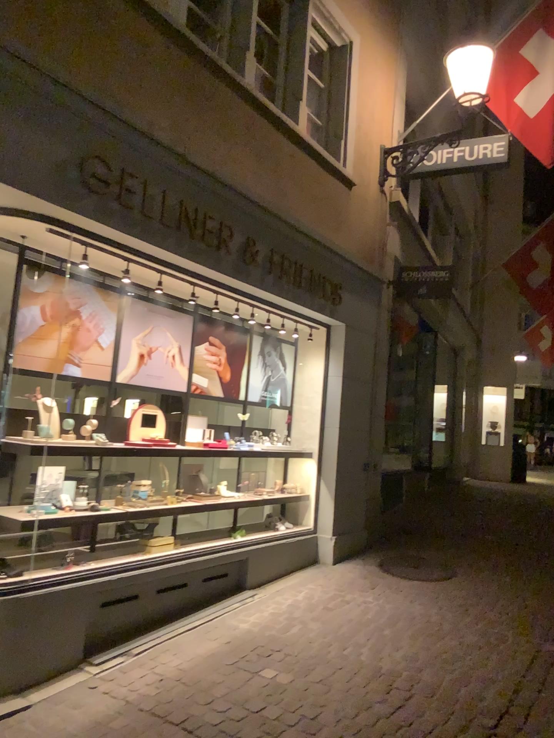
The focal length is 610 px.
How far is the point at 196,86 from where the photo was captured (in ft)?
13.4

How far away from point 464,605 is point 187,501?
2.22 meters

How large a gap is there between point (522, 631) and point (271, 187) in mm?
3741

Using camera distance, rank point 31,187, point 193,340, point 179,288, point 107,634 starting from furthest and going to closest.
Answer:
1. point 193,340
2. point 179,288
3. point 107,634
4. point 31,187

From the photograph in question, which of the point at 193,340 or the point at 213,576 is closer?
the point at 213,576

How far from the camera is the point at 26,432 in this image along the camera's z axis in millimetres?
3615

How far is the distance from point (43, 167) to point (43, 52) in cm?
58

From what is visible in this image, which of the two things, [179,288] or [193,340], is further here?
[193,340]

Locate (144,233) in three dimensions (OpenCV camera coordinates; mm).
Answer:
(-789, -765, 3684)

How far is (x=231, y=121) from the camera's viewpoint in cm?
444

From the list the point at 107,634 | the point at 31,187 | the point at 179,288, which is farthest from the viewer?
the point at 179,288

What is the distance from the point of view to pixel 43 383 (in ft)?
12.7

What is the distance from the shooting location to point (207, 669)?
3.42 m

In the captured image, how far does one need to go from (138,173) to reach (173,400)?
181 centimetres

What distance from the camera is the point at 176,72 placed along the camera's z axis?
12.8 feet

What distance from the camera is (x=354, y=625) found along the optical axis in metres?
4.11

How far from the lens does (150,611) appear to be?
13.1ft

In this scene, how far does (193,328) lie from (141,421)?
34.6 inches

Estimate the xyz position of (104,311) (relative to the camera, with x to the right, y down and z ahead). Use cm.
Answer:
(-115, -33, 412)

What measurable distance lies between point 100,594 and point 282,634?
118cm

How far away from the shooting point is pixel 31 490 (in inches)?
147

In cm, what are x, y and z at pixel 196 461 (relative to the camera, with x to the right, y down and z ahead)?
(-65, 81, 498)

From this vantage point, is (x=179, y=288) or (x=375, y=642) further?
(x=179, y=288)
